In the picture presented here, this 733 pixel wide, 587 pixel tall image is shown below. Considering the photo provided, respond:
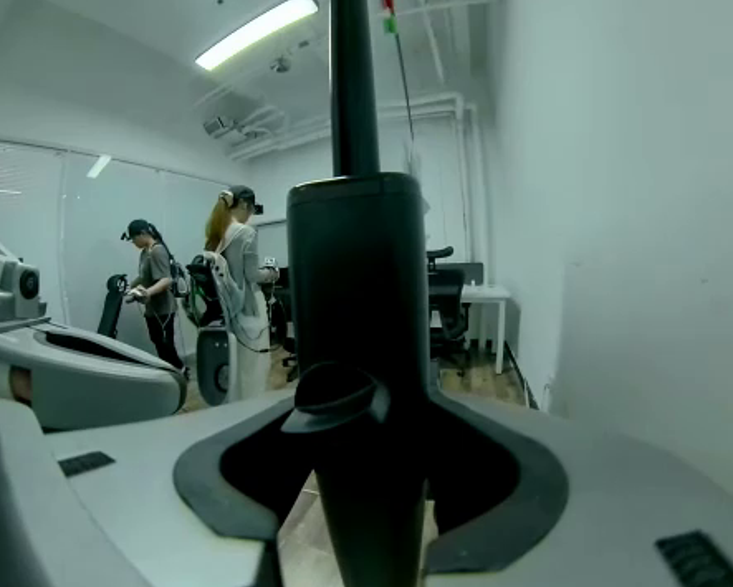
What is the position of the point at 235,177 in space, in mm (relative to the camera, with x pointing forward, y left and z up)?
(3566, 2175, 1872)

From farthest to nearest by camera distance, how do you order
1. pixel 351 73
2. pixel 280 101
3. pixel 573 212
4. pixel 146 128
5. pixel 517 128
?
pixel 280 101
pixel 146 128
pixel 517 128
pixel 573 212
pixel 351 73

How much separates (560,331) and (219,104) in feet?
15.886

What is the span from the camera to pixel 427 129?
2784mm

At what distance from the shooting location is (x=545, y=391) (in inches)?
54.30

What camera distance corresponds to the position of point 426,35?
6.423 ft

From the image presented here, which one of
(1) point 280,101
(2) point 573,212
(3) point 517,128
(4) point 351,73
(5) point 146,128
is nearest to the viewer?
(4) point 351,73

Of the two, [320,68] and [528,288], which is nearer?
[528,288]

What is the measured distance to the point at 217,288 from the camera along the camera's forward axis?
132.1 centimetres

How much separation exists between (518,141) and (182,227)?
3.966m

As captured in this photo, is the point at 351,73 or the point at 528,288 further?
the point at 528,288

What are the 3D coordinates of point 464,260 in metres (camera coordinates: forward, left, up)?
(2.895, -1.185, 0.386)

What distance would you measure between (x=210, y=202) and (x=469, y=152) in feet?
12.077

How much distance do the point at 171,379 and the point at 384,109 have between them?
345.8cm

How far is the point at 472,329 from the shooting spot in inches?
109.26

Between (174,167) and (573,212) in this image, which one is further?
(174,167)

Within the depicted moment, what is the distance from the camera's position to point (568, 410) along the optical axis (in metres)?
1.017

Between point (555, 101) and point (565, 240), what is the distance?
752 mm

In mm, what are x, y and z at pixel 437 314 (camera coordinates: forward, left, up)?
(2223, -642, -201)

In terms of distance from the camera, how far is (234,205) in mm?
1424

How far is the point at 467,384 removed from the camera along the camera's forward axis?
2054 mm

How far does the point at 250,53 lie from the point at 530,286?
3.775m

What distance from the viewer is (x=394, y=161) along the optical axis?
297.0cm
